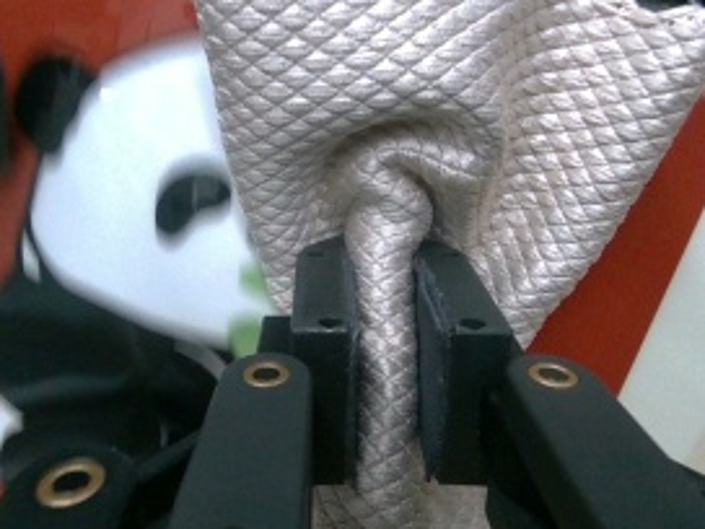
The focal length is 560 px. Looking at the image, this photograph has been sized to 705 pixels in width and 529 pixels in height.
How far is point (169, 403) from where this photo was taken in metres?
0.12

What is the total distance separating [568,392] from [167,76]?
0.270 feet

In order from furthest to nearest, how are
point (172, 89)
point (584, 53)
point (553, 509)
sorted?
point (172, 89)
point (584, 53)
point (553, 509)

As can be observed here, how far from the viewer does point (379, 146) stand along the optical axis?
0.281ft

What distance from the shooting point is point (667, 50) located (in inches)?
2.98

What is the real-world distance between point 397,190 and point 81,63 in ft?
0.20

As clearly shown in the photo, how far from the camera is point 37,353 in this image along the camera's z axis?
118 mm

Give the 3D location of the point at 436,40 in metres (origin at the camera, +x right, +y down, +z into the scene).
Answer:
(0.011, -0.030, 0.076)

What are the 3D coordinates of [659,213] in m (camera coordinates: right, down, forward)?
(0.060, -0.010, 0.113)

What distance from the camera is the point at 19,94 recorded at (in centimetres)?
9.8

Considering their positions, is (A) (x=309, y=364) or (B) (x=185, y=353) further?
(B) (x=185, y=353)

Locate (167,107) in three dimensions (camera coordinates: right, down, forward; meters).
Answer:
(-0.034, -0.029, 0.100)

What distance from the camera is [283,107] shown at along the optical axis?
0.08m

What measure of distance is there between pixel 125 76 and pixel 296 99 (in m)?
0.04

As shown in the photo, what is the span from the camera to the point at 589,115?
8.3 centimetres

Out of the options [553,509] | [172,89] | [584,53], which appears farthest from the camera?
[172,89]

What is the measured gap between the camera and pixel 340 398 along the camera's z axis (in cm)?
7.6

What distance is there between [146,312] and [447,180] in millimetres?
67

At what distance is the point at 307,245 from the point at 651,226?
0.07 m

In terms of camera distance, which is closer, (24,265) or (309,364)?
(309,364)

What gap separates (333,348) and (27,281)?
74 mm

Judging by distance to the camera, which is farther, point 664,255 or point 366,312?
point 664,255

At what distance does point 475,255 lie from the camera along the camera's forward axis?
0.329 feet
